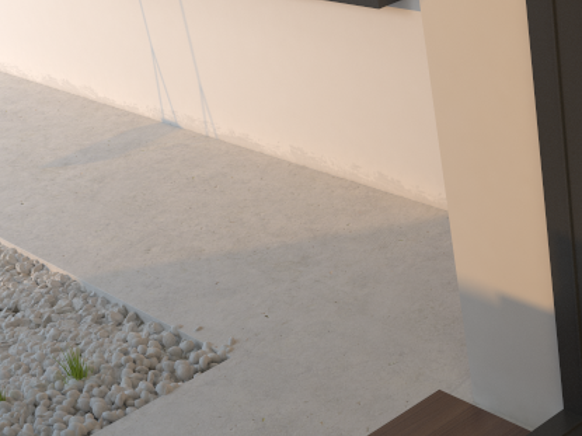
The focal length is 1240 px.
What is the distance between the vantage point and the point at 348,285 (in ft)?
13.3

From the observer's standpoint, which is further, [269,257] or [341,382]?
[269,257]

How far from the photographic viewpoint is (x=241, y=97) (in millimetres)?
5227

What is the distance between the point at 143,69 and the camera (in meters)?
5.80

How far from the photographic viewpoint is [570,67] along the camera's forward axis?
2500mm

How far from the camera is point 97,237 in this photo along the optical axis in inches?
188

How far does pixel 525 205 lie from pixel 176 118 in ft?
10.3

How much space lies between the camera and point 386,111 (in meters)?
4.49

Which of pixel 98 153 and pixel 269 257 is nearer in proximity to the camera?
pixel 269 257

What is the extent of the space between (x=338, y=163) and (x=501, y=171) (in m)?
2.02

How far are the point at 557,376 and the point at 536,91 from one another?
0.76 metres

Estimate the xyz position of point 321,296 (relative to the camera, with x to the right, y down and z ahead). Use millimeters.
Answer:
(101, 255, 4011)

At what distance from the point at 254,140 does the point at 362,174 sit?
696 millimetres

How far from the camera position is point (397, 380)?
136 inches

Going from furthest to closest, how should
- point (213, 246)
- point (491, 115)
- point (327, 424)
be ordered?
point (213, 246) → point (327, 424) → point (491, 115)

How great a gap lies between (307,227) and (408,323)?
87cm

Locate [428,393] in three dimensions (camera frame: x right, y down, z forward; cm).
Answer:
(38, 48, 337)

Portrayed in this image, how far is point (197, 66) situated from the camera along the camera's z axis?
5413 millimetres

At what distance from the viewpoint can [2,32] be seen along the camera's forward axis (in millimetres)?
6894

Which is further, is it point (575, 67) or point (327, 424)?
point (327, 424)

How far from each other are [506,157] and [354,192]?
6.30ft

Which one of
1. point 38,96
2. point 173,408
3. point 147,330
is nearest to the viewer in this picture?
point 173,408

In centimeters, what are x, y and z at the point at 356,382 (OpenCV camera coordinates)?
(19, 47, 350)
